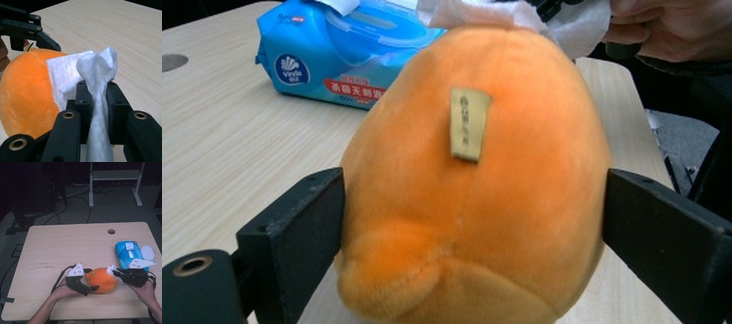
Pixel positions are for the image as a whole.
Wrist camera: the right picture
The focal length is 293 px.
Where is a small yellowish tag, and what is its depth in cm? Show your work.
Location: (468, 122)
Endpoints: (458, 157), (471, 89)
Size in the image = √((471 - 458)² + (157 - 89)²) = 69 px
Physical size ≈ 1.9 cm
Depth = focal length · physical size / size in the image = 293 · 1.9 / 69 = 8.1 cm
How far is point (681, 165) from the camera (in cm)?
126.8
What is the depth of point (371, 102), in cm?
26.1
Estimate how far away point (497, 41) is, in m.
0.09
